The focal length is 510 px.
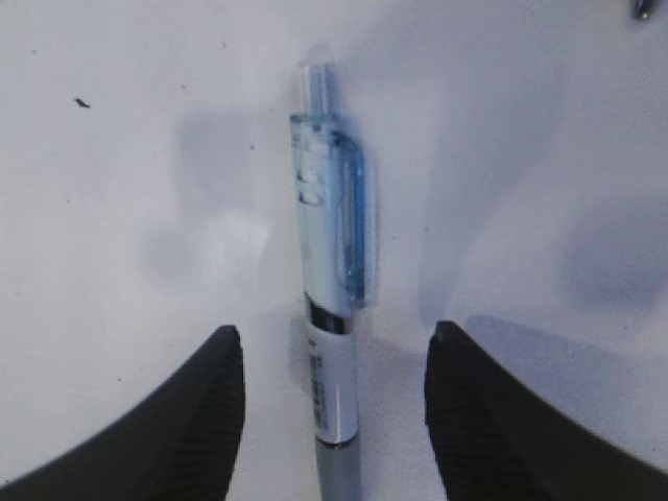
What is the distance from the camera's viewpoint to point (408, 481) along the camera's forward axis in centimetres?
14.8

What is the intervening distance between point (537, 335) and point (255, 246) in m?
0.074

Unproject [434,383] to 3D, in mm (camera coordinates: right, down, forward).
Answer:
(21, 33, 110)

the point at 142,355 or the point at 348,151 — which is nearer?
the point at 348,151

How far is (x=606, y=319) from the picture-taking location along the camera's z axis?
0.403ft

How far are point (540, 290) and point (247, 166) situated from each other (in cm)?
7.6

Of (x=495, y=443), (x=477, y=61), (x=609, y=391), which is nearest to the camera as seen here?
(x=495, y=443)

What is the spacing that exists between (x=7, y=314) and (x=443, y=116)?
0.440 feet

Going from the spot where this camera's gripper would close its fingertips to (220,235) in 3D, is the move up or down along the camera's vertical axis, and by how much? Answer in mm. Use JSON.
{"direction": "up", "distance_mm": 24}

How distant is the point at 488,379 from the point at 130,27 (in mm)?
107

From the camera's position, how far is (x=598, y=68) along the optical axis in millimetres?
106

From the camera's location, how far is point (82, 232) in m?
0.137

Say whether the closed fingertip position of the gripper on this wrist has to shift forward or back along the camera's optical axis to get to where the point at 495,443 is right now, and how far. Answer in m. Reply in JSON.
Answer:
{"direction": "back", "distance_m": 0.045}

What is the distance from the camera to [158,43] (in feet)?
0.387

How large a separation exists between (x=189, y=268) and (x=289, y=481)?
0.072 meters

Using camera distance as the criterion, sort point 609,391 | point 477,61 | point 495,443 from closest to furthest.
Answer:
point 495,443 → point 477,61 → point 609,391

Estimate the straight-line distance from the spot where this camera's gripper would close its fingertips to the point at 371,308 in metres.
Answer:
0.015

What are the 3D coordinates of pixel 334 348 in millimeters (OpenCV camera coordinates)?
(0, 29, 125)

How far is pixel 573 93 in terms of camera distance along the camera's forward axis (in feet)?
0.355

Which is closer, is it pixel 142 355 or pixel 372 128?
pixel 372 128

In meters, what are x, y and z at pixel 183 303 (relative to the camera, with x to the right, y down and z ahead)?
(-0.042, 0.020, 0.140)

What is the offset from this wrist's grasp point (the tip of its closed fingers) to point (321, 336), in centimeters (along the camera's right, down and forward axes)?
(-0.2, 0.0, 0.3)

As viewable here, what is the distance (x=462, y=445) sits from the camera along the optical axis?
9.3 centimetres

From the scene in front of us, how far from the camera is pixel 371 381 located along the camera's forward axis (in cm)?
13.8

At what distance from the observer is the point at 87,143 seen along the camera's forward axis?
0.422ft

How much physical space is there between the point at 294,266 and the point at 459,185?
46 millimetres
